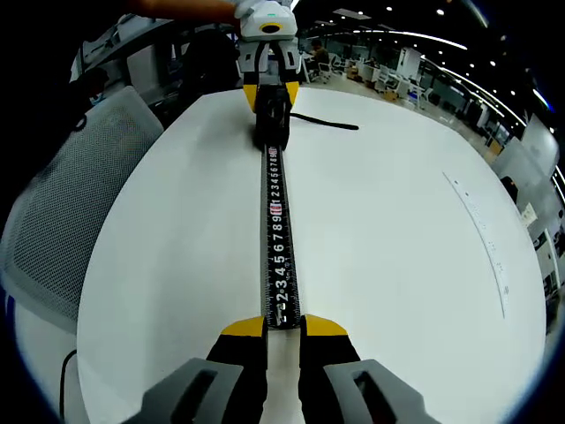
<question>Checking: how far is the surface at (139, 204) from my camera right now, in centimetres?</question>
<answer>That's 19.1 centimetres.</answer>
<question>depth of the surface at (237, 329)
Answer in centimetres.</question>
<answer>Somewhere near 8.2 centimetres.</answer>
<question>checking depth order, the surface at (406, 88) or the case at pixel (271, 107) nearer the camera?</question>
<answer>It's the case at pixel (271, 107).</answer>
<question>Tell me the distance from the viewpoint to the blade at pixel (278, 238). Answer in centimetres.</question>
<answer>Somewhere near 15.8 centimetres.</answer>
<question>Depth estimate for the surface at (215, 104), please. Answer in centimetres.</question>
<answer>Depth: 40.0 centimetres.</answer>
